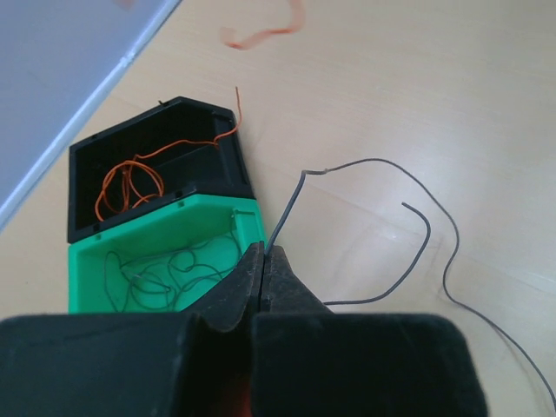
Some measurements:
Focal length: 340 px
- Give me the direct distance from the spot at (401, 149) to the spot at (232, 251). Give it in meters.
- Just about 0.204 m.
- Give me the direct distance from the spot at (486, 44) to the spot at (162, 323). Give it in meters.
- Just about 0.451 m.
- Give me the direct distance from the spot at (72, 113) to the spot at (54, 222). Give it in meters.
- Just about 0.181 m.
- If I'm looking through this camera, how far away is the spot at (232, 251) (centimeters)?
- It's roughly 35.4 cm from the lens.
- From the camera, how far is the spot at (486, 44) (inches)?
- Its depth is about 14.4 in.
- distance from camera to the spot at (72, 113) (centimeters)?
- It's 51.6 cm away.
